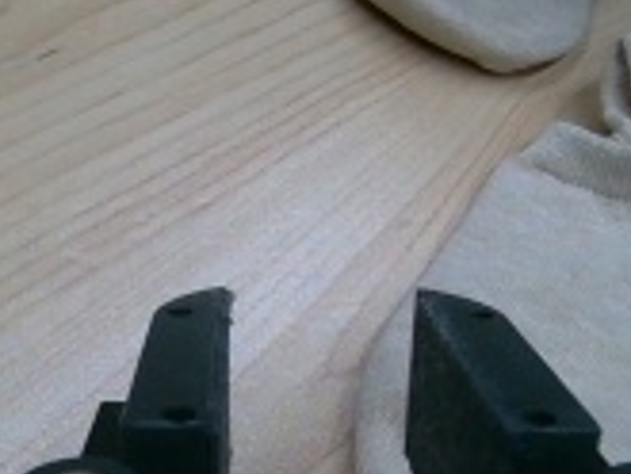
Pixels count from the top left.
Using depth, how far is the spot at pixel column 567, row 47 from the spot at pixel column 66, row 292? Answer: ~15.1 cm
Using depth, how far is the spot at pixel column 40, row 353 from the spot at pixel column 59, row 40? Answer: ~9.1 cm
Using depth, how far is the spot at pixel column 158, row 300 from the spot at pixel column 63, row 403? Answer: ~2.9 cm
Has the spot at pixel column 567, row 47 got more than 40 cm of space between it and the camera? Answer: No
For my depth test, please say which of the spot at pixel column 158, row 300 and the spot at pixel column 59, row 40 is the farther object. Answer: The spot at pixel column 59, row 40
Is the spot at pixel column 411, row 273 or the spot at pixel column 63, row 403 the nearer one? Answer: The spot at pixel column 63, row 403
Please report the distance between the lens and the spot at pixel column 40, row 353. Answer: ~15.1 cm
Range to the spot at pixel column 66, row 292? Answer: ~16.0 cm
